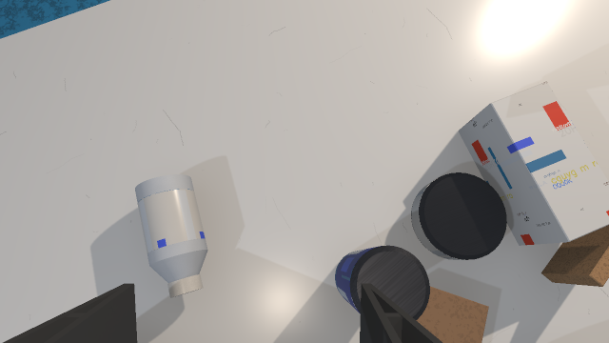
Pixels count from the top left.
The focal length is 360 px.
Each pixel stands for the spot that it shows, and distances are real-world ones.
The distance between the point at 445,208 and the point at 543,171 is 9 cm.
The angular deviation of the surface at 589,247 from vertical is 0°.
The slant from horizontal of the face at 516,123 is 0°.
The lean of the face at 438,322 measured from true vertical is 90°.
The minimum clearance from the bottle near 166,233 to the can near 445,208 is 21 cm.
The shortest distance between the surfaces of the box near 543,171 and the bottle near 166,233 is 29 cm.
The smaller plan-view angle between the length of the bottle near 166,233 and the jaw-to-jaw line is 73°.
